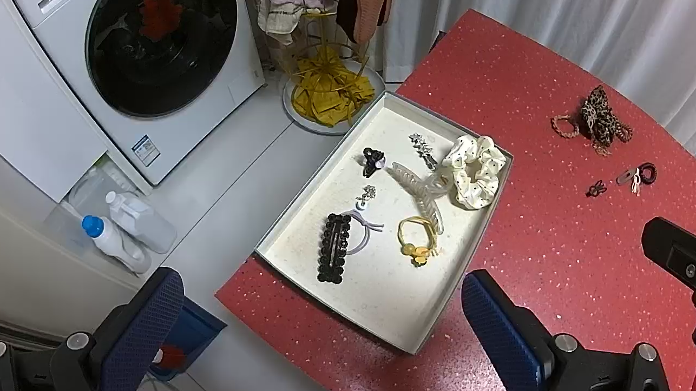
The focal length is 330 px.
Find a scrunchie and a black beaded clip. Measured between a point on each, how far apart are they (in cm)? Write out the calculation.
Scrunchie: pixel (478, 157), depth ≈ 39.8 cm
Black beaded clip: pixel (333, 247), depth ≈ 37.7 cm
Offset across the image ≈ 21.6 cm
Depth offset = 39.8 − 37.7 = 2.1 cm
Straight-line distance = √(offset across the image² + depth offset²) = √(21.6² + 2.1²) = 21.7 cm
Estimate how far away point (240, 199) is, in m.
1.08
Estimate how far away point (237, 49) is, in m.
1.06
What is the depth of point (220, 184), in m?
1.11
